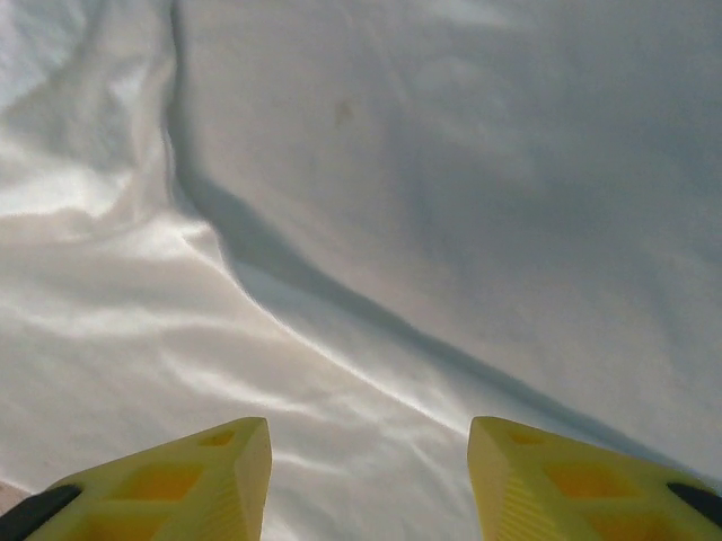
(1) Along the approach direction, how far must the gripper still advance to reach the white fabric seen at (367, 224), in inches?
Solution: 3.6
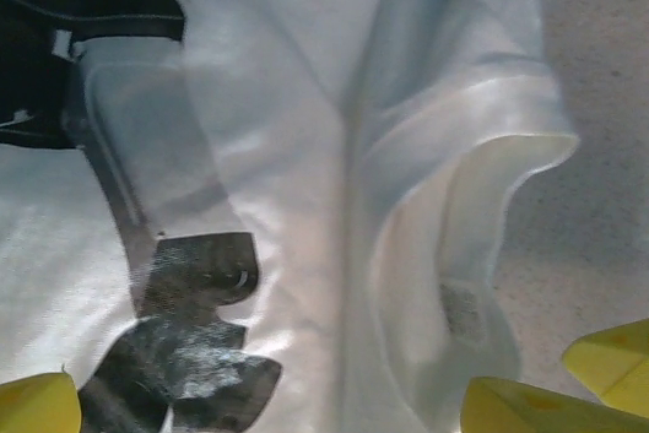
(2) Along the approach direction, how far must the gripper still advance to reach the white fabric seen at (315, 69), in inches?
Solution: 4.7
